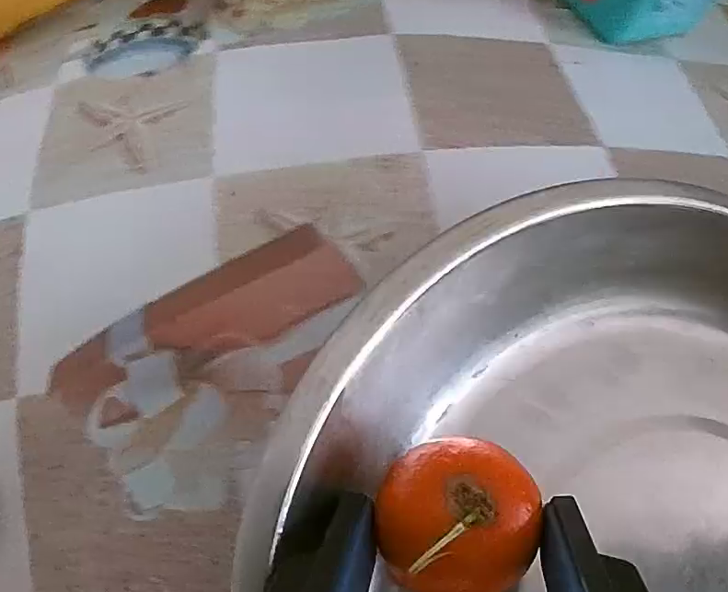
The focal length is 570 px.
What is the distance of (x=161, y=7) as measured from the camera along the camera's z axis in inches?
8.47

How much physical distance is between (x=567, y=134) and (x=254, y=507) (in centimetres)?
16.2

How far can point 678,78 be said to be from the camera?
0.216 metres

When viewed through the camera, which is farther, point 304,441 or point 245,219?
point 245,219

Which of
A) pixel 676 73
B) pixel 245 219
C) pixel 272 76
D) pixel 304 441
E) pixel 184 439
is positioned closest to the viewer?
pixel 304 441

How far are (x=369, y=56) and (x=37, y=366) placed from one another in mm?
156

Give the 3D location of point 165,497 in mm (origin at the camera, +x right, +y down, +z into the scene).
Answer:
(-53, 50, 135)

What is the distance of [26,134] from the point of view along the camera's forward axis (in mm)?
183

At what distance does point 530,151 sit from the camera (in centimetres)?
18.6

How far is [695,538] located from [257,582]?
0.121m

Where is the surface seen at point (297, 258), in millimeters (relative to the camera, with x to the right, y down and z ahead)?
(-19, -11, 164)

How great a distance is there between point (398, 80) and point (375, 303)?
0.106m

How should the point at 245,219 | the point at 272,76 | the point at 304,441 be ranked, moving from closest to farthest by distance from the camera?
the point at 304,441, the point at 245,219, the point at 272,76

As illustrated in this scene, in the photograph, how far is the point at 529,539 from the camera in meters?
0.104

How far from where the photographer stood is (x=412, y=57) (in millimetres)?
203

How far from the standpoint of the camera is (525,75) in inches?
8.01

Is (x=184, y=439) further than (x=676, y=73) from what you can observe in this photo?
No

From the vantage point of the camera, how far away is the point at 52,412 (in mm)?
143

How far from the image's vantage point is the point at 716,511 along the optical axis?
135 mm

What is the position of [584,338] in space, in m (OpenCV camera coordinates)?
(0.063, 0.012, 0.153)

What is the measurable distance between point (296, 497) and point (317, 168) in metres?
0.106

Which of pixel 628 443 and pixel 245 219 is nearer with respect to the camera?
pixel 628 443

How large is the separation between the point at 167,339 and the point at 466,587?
102 mm
